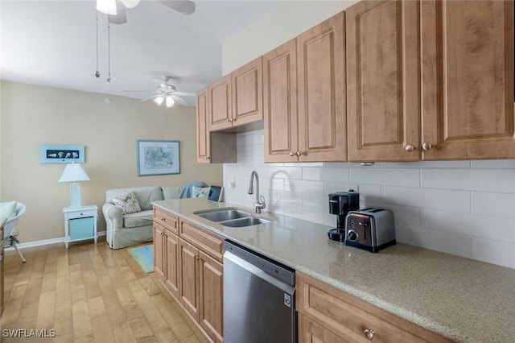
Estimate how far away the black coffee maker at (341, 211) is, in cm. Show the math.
Edge pixels: (343, 191), (342, 241)
Actual span ≈ 29.1 cm
Span in pixels = √((343 - 342)² + (241 - 191)²) = 50 px
Focal length ≈ 260 px
Depth = focal length · actual span / span in pixels = 260 · 29.1 / 50 = 151.3 cm
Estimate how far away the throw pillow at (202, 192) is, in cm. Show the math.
Edge pixels: (191, 191), (209, 192)
Actual span ≈ 33.3 cm
Span in pixels = √((209 - 191)² + (192 - 191)²) = 18 px
Depth = focal length · actual span / span in pixels = 260 · 33.3 / 18 = 481.0 cm
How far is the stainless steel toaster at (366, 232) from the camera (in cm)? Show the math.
Edge pixels: (345, 230), (395, 230)
Actual span ≈ 25.8 cm
Span in pixels = 395 - 345 = 50 px
Depth = focal length · actual span / span in pixels = 260 · 25.8 / 50 = 134.2 cm
